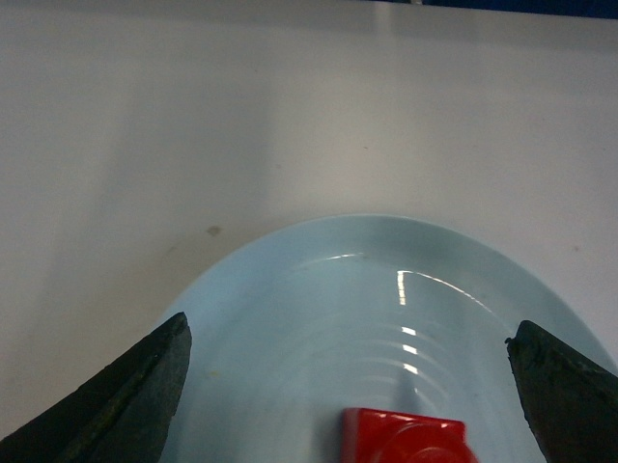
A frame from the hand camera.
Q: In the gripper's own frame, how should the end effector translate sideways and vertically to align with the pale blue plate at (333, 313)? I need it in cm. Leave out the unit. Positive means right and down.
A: (-0.3, 3.6)
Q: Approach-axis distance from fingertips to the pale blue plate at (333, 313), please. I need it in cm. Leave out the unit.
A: 4.6
